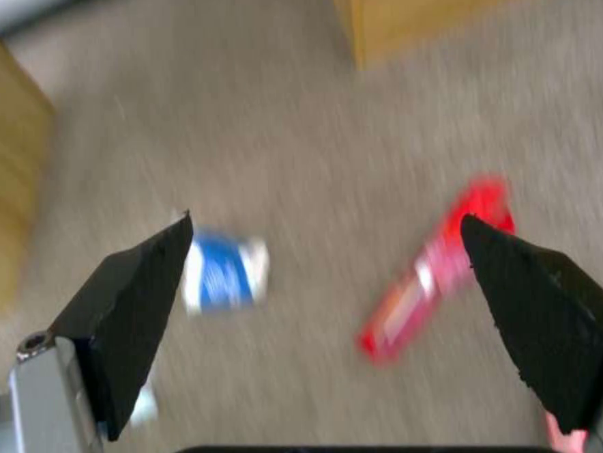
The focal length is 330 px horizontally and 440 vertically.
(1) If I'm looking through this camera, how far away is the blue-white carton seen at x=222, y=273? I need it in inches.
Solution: 18.1 inches
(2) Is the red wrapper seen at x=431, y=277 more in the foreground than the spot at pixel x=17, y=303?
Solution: yes
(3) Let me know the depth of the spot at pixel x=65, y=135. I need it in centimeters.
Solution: 75.3 centimeters
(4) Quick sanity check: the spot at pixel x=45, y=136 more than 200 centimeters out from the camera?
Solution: no
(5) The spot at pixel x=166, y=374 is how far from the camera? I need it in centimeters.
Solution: 46.9 centimeters
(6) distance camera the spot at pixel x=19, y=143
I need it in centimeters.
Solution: 63.9 centimeters
